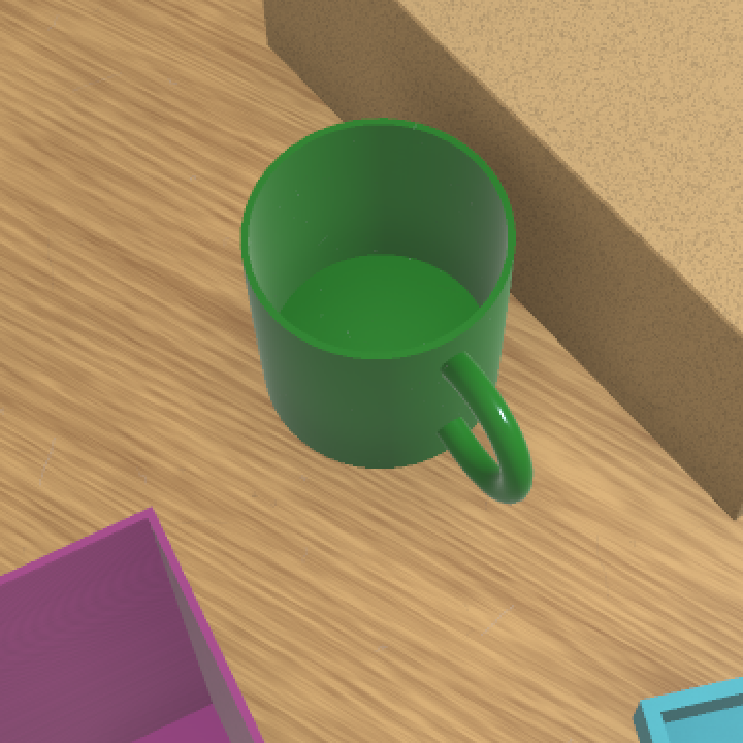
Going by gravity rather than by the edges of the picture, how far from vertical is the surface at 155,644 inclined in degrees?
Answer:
Around 0 deg
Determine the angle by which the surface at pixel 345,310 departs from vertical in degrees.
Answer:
Around 90 deg
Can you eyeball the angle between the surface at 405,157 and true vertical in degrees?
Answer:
Around 0 deg
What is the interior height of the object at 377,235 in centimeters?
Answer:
Around 8.3 centimeters
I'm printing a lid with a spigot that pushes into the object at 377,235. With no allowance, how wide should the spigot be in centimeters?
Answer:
Around 7.8 centimeters
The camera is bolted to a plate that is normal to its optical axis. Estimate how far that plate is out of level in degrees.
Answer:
Around 25 deg
